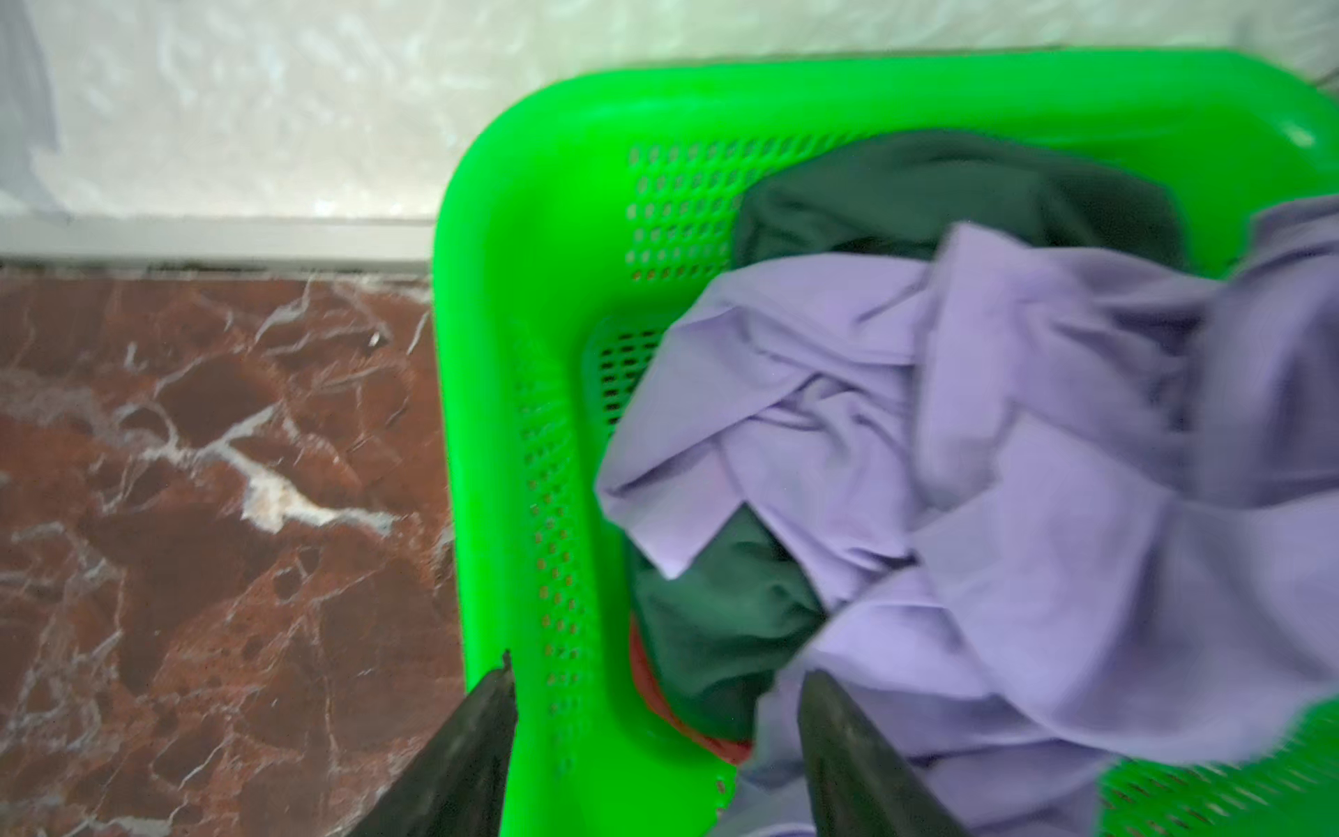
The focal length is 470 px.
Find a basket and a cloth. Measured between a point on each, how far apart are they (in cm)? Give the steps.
Basket: pixel (593, 196), depth ≈ 17.5 cm
Cloth: pixel (881, 196), depth ≈ 17.4 cm
Gap across the image ≈ 10.6 cm
Depth gap = 17.5 - 17.4 = 0.1 cm
Total distance = √(gap across the image² + depth gap²) = √(10.6² + 0.1²) = 10.6 cm
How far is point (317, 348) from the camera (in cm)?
22.2
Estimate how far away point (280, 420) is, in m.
0.214
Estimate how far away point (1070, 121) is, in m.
0.187
